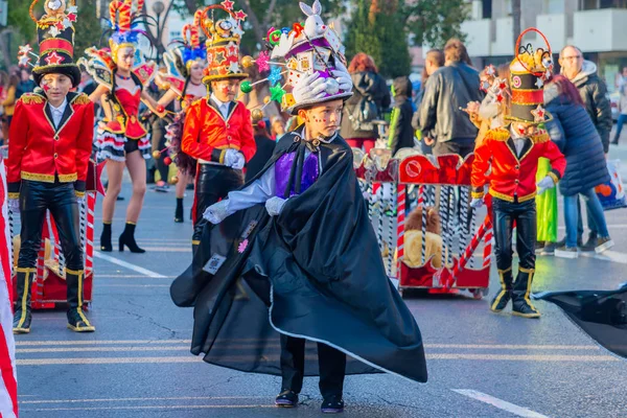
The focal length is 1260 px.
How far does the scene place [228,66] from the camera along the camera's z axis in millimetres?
10398

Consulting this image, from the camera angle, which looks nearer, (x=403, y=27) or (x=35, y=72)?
(x=35, y=72)

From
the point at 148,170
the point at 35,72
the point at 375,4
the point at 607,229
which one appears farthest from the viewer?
the point at 375,4

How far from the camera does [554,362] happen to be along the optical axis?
7.91m

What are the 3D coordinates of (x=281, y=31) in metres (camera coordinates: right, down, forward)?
(-0.19, -1.03, 7.33)

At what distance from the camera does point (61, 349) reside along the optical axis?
8.04 metres

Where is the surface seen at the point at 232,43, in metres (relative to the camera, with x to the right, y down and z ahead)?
(-0.68, -1.39, 10.55)

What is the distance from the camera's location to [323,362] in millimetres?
6449

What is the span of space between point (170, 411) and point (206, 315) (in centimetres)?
53

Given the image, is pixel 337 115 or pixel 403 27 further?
pixel 403 27

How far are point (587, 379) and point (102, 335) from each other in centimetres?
323

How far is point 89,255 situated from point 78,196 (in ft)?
2.57

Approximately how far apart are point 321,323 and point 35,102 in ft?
10.5

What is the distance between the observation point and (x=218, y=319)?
6.64 metres

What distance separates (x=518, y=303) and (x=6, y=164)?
3.91 meters

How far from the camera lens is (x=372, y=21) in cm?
2955

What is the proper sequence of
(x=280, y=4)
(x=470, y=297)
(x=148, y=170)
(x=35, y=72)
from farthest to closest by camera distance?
(x=280, y=4) > (x=148, y=170) > (x=470, y=297) > (x=35, y=72)

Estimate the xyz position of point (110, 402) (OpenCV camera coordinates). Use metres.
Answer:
(-1.08, 1.03, 6.72)

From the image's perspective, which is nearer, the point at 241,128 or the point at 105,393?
the point at 105,393

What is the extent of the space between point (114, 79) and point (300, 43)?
6100mm

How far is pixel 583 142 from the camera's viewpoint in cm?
1272

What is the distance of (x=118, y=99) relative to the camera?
12.6m

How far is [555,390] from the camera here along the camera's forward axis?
7.12 m
